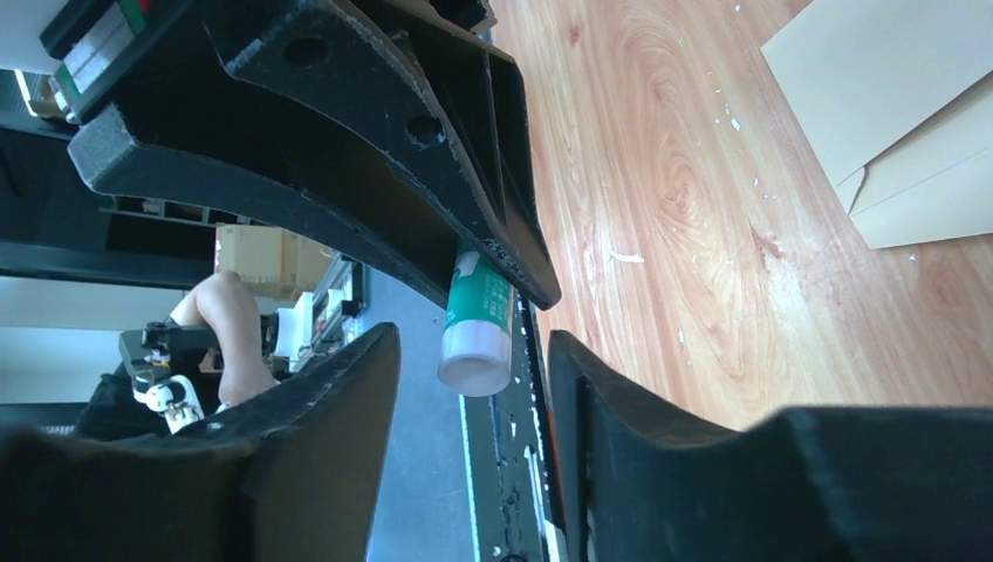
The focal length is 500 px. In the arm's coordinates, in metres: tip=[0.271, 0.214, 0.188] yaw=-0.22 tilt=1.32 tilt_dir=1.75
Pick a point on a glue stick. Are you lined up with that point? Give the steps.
Glue stick: at (473, 374)
Going straight down, the gripper lands at: (788, 359)
Offset right in the picture ≈ 0.013 m (as if seen from straight overhead; perspective puts the point's pixel left of the landing spot)
Offset up in the picture ≈ -0.011 m
Picture right, in the arm's axes = (cos(yaw), sin(yaw)) = (cos(-0.22), sin(-0.22)) = (0.976, -0.218)
Picture up, in the arm's axes = (-sin(yaw), cos(yaw)) = (0.218, 0.976)
Move = offset right · picture right + offset up · picture up = 0.013 · (0.976, -0.218) + (-0.011) · (0.218, 0.976) = (0.010, -0.014) m
New position = tip + move = (0.271, 0.214) + (0.010, -0.014) = (0.281, 0.200) m
Distance to move = √(0.010² + (-0.014)²) = 0.017 m
Lined up (within 0.02 m)? 0.017 < 0.02, so yes
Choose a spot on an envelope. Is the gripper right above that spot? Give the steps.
Envelope: at (881, 63)
Going straight down, the gripper lands at: (788, 359)
Offset right in the picture ≈ 0.060 m
Offset up in the picture ≈ 0.125 m
Picture right, in the arm's axes = (cos(yaw), sin(yaw)) = (cos(-0.22), sin(-0.22)) = (0.976, -0.218)
Picture up, in the arm's axes = (-sin(yaw), cos(yaw)) = (0.218, 0.976)
Move = offset right · picture right + offset up · picture up = 0.060 · (0.976, -0.218) + 0.125 · (0.218, 0.976) = (0.086, 0.109) m
New position = tip + move = (0.271, 0.214) + (0.086, 0.109) = (0.357, 0.323) m
Distance to move = √(0.086² + 0.109²) = 0.139 m
Lined up (within 0.02 m)? 0.139 ≥ 0.02, so no
